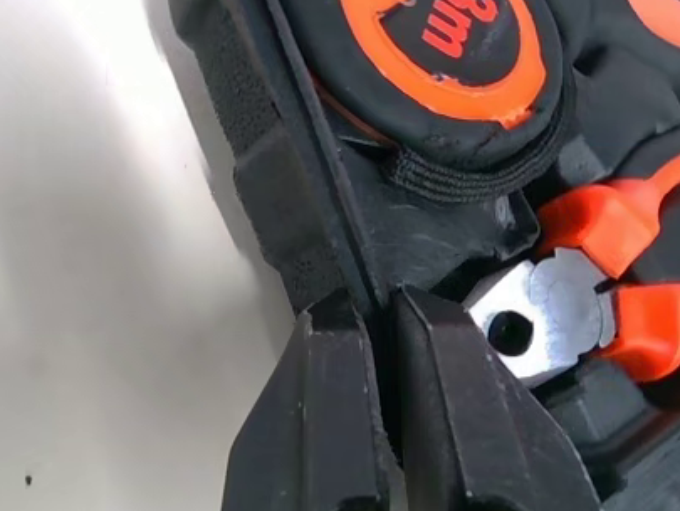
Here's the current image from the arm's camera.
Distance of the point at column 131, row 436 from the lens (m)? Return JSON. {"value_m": 0.105}
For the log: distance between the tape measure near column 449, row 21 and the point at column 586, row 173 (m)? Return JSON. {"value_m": 0.044}
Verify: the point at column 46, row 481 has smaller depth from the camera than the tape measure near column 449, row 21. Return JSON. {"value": true}
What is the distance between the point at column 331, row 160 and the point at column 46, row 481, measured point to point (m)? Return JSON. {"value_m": 0.065}
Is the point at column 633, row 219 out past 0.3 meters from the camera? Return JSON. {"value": false}
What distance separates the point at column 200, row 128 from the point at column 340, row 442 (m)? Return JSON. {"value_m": 0.084}
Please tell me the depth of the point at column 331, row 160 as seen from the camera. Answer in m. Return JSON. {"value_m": 0.100}
